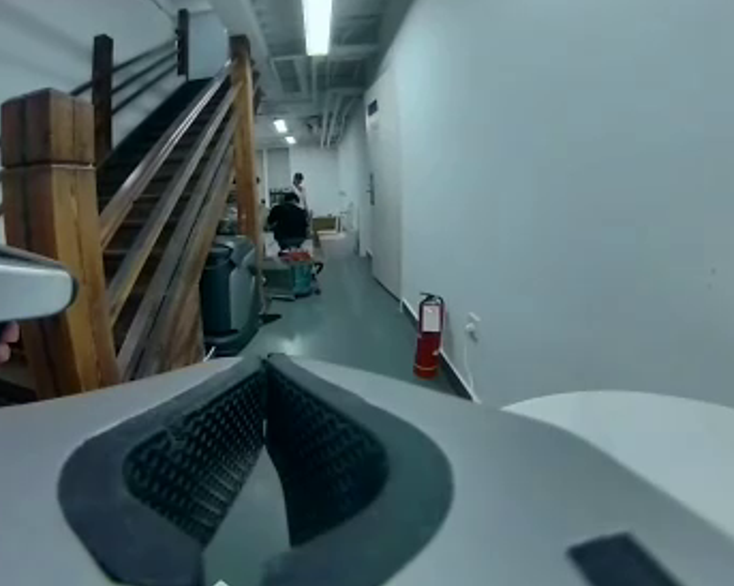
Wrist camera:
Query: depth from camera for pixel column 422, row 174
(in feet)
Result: 7.0
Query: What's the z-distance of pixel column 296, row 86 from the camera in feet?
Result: 12.6
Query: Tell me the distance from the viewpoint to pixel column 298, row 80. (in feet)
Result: 11.7
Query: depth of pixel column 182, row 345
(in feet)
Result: 4.9
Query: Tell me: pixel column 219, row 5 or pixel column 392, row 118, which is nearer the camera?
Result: pixel column 219, row 5
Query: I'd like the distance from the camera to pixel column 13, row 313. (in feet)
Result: 0.3
